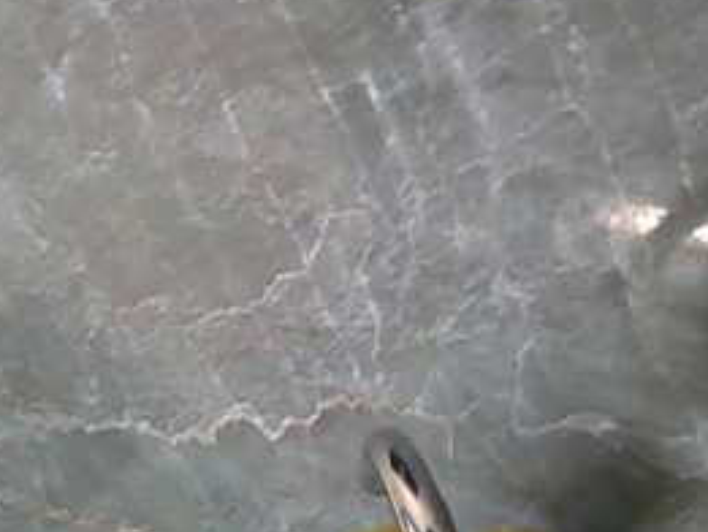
(1) How far off is the spot at pixel [598, 6] from whoever took this picture in inches?
Solution: 3.7 inches.
(2) Give the depth of the spot at pixel [55, 128] relative to the camera. Answer in inches.
Solution: 6.8 inches.
(3) What's the distance from my viewpoint to the spot at pixel [42, 6] in inches?
Solution: 6.4 inches.
(4) I need to know: is the spot at pixel [204, 367] over 10 inches from the camera? Return a boolean.
Solution: False
(5) Using depth, how far is the spot at pixel [397, 42] from the spot at pixel [598, 6] in inches?
Solution: 1.0 inches.
(6) How far back from the spot at pixel [397, 42] is the spot at pixel [136, 291] along the optical axis in inches?
Solution: 2.4 inches.
